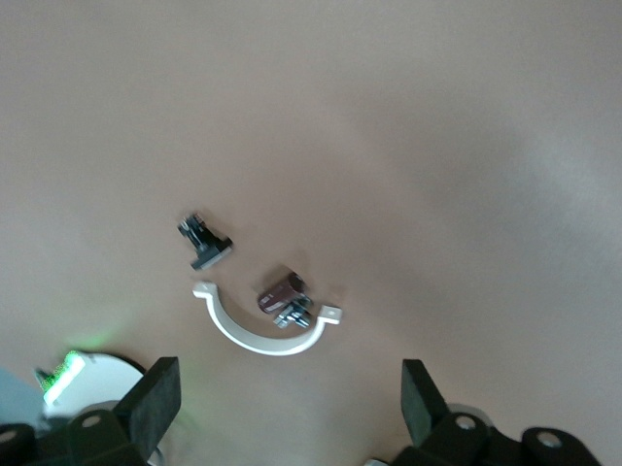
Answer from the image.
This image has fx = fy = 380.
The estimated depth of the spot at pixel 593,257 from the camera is 41.0 centimetres.
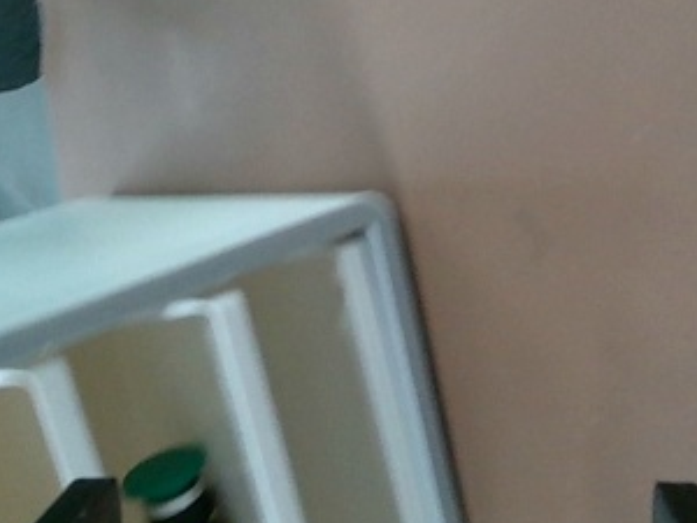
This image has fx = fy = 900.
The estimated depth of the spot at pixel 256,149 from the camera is 48.5 centimetres.
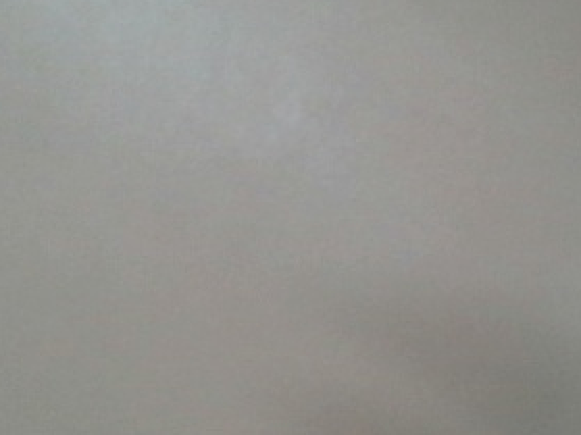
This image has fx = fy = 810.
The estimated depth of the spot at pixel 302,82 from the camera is 55.7 centimetres.
